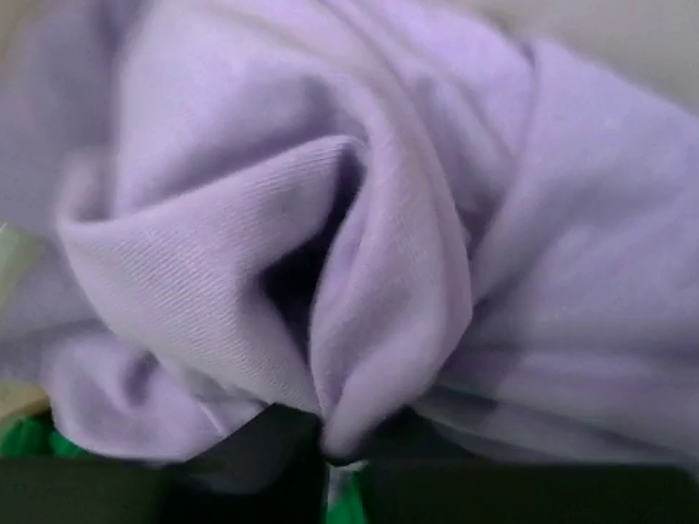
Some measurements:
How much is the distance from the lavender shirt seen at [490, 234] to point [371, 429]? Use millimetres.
63 mm
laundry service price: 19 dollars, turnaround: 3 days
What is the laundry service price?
The laundry service price is 19 dollars.
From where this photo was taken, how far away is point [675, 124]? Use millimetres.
132 mm
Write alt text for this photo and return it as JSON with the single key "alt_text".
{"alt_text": "Close-up of crumpled lavender fabric at the tips of a dark gripper"}
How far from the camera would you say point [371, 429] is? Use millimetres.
92 mm
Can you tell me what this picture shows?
It shows a close-up of bunched-up, pale purple fabric at the tips of a dark gripper, with bits of green visible near the bottom.
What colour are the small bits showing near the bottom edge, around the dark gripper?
They are bright green.
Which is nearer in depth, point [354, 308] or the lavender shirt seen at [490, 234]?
Point [354, 308]
